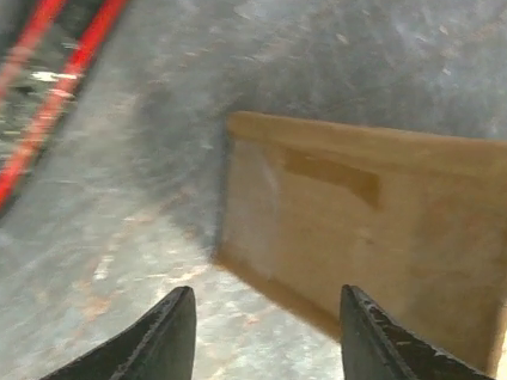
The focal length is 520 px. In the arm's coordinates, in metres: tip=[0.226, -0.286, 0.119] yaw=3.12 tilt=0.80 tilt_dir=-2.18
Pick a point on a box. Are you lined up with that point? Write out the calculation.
Box: pixel (505, 238)
Where the gripper would land, going straight down: (149, 224)
Gap right in the picture ≈ 0.034 m
Gap up in the picture ≈ 0.025 m, after correcting for the viewing angle (in raw pixels, the point is below the landing spot)
Picture right, in the arm's axes = (cos(yaw), sin(yaw)) = (cos(3.12), sin(3.12)) = (-1.000, 0.022)
Picture up, in the arm's axes = (-sin(yaw), cos(yaw)) = (-0.022, -1.000)
Move = gap right * picture right + gap up * picture up = 0.034 * (-1.000, 0.022) + 0.025 * (-0.022, -1.000) = (-0.035, -0.024) m
New position = tip + move = (0.226, -0.286) + (-0.035, -0.024) = (0.191, -0.310) m
Distance to move = sqrt((-0.035)^2 + (-0.024)^2) = 0.042 m
Lined up (within 0.02 m)? 0.042 >= 0.02, so no
